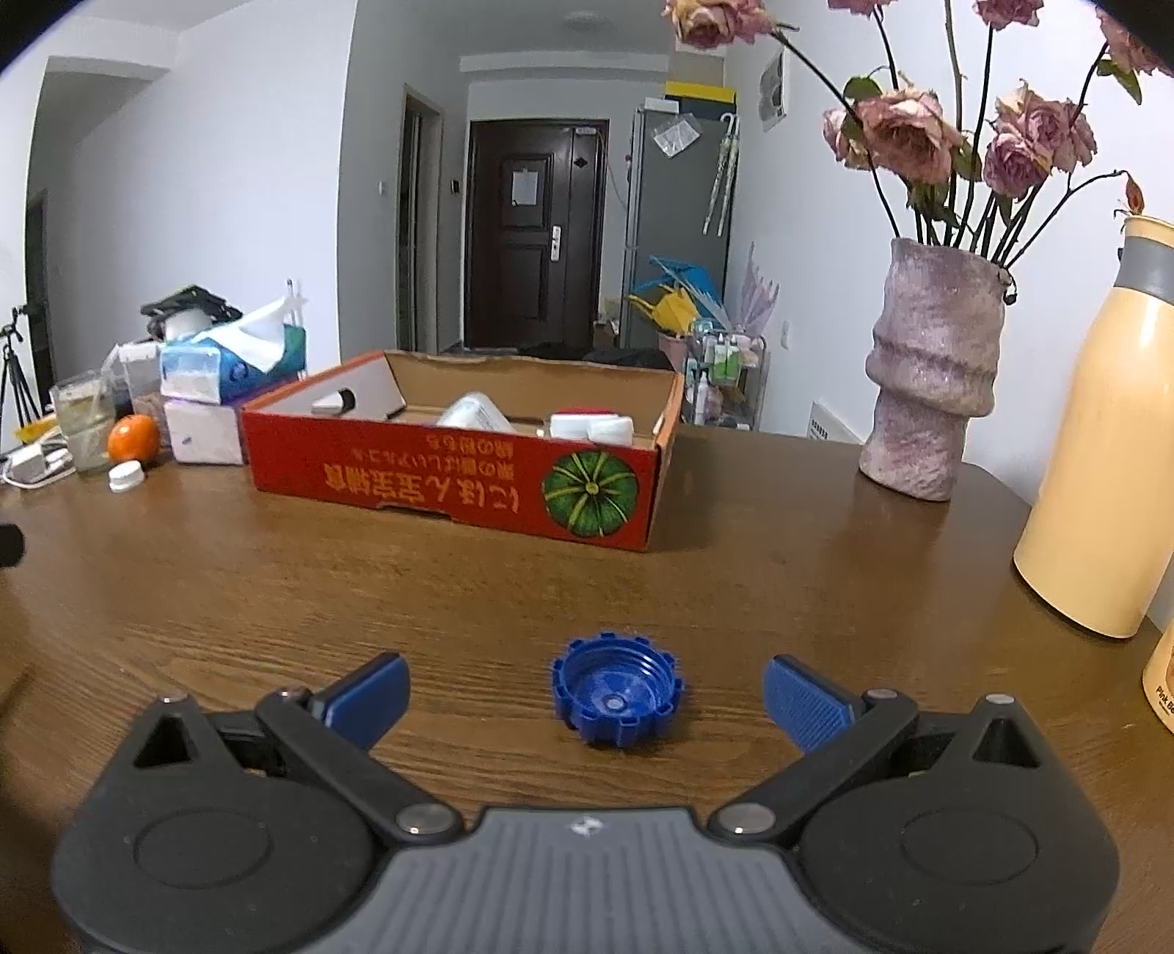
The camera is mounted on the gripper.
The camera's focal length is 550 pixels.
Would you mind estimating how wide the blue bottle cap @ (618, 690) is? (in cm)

Close to 5.4 centimeters.

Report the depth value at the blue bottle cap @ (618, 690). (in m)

Estimated at 0.227 meters.

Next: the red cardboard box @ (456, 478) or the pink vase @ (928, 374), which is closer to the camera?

The red cardboard box, I think.

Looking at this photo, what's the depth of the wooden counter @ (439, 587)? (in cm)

The depth is 30.4 centimeters.

